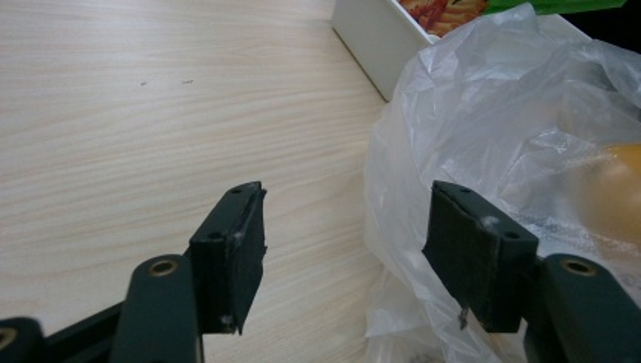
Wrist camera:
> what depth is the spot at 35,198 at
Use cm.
18.3
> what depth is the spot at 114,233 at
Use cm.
18.4
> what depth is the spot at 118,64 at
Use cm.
26.2
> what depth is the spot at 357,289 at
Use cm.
20.6
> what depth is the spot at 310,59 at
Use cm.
34.5
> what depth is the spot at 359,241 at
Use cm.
22.8
